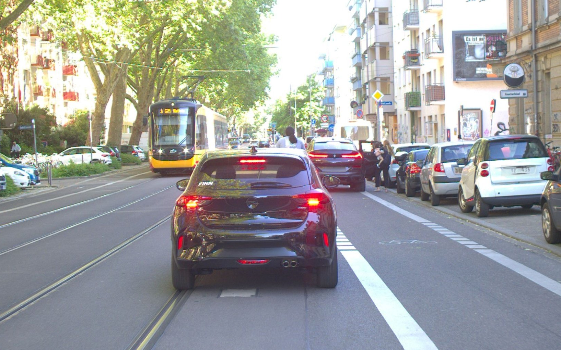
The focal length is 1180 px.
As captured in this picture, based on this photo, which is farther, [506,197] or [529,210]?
[529,210]

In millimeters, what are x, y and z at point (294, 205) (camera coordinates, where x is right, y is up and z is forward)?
(132, -298, 11342)

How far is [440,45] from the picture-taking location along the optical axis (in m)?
66.9

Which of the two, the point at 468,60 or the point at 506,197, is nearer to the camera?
the point at 506,197

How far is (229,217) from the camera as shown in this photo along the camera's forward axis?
37.2 feet

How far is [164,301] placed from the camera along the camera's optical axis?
11411mm

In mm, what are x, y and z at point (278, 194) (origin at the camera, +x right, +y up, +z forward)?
(-20, -181, 11336)

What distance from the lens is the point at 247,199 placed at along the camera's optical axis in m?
11.3

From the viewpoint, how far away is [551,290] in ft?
39.6

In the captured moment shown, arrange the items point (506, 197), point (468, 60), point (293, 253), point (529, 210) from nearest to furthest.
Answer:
1. point (293, 253)
2. point (506, 197)
3. point (529, 210)
4. point (468, 60)

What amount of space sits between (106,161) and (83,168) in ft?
14.6

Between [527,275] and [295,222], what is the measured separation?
11.2ft

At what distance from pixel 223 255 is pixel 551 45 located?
3337cm

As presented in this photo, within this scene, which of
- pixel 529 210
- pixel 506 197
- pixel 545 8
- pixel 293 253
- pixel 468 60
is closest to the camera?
pixel 293 253

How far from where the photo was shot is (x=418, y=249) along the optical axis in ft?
54.2

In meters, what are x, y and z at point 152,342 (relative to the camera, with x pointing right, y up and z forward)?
(-1.00, -1.31, 9.23)

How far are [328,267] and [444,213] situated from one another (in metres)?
14.3

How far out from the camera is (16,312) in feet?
34.9

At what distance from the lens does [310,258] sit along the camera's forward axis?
37.0ft

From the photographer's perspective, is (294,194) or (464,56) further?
(464,56)

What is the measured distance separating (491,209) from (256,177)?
11.5 m

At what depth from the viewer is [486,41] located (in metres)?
64.6

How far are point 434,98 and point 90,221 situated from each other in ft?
180
